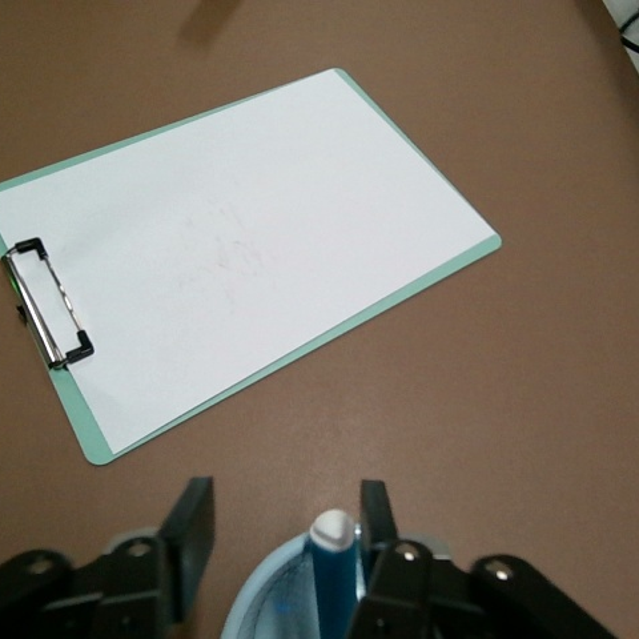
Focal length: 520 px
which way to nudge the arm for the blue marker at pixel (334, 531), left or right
I'd say right.
